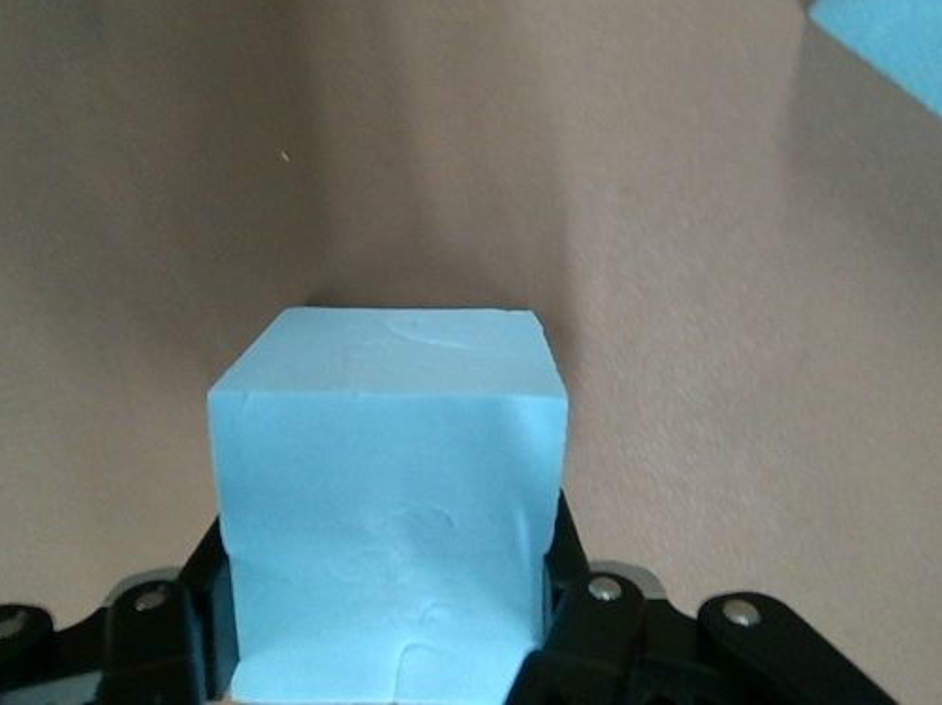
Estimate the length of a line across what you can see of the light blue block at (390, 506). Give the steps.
Real span ≈ 5.5 cm
Endpoints: (221, 504), (556, 508)
Span in the image = √((556 - 221)² + (508 - 504)²) = 335 px
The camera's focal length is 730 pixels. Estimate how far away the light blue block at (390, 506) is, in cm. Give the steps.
Depth = focal length · real span / span in the image = 730 · 5.5 / 335 = 12.0 cm
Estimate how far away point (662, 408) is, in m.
0.180
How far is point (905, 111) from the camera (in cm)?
16.5
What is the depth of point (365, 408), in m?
0.115
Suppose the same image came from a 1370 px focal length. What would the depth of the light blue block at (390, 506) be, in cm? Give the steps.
Depth = focal length · real span / span in the image = 1370 · 5.5 / 335 = 22.5 cm
